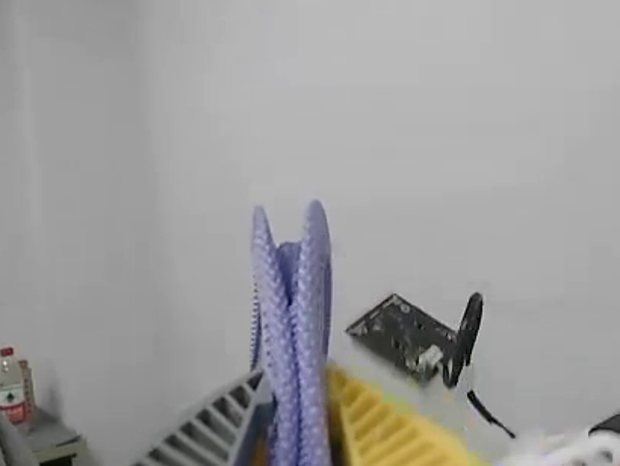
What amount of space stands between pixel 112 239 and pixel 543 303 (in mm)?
1160

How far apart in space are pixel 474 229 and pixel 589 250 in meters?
0.172

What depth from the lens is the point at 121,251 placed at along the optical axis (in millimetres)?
1767

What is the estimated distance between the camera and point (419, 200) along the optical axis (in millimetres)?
1064

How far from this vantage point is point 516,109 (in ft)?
2.972

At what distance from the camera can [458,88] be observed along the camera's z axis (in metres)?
0.974

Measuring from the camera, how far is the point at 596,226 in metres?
0.854

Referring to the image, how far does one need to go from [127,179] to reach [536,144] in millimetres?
1151

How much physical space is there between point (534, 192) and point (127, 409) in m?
1.281

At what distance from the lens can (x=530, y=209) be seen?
3.020 ft

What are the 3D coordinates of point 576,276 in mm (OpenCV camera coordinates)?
(346, 56, 891)

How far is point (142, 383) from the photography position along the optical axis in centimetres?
181.5

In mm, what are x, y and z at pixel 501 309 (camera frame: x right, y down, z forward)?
(272, 108, 982)

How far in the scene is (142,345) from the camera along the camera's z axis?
5.931 ft

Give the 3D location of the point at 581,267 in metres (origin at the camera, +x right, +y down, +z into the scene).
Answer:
(0.349, 0.044, 0.882)

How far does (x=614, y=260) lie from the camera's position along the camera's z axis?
2.775 ft

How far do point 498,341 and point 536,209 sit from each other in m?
0.207

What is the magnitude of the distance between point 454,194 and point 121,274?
3.414 feet
